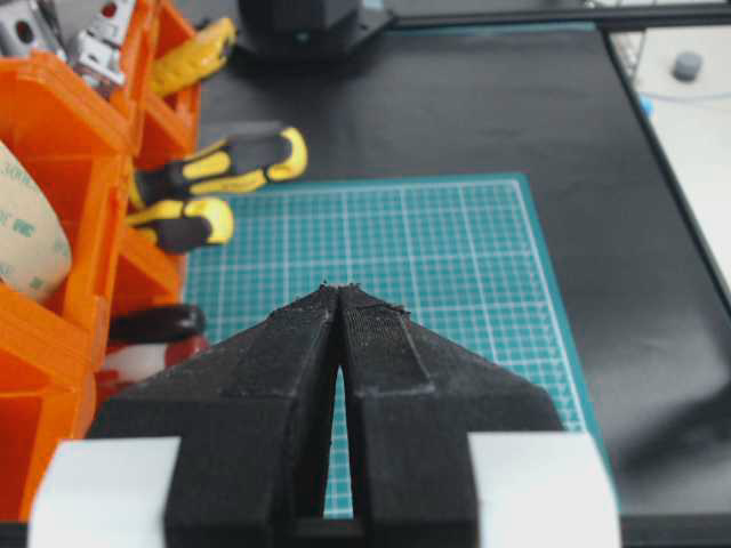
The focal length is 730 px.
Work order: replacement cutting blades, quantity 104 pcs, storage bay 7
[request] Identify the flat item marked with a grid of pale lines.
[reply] It is a green cutting mat.
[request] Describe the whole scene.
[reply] A dark work surface holds a green gridded cutting mat, with a black gripper in the foreground. Orange bins line the left side, with yellow-and-black tool handles sticking out and a roll of tape in one of them. A pale area with a small grey object is visible at the top right.
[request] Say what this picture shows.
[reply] A black gripper with white patches reaches over a dark work surface with a green cutting mat, beside orange bins holding tools and other items.
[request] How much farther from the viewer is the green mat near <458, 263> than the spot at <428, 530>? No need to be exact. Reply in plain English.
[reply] How much farther the green mat near <458, 263> is than the spot at <428, 530> from the camera: 0.51 metres.
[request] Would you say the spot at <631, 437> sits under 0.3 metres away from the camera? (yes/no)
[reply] No
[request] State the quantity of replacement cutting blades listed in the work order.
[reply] The work order lists 104 pcs.
